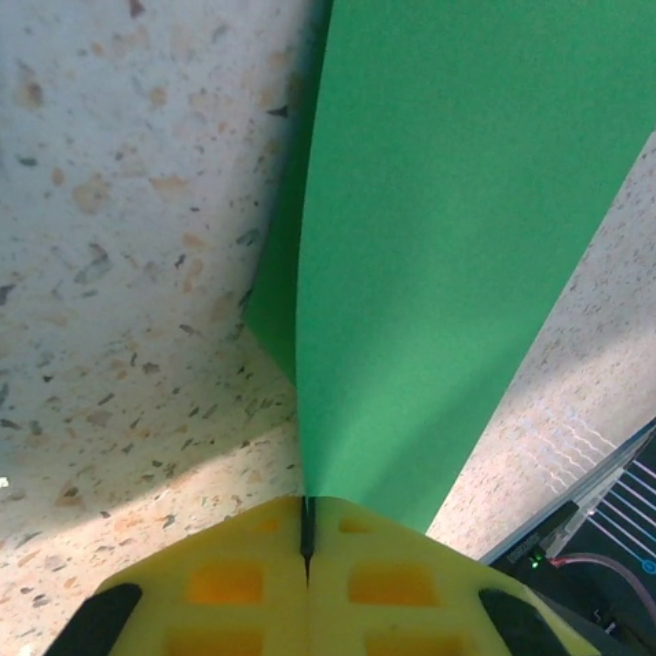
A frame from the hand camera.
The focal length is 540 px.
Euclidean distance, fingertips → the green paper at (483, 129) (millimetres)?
75
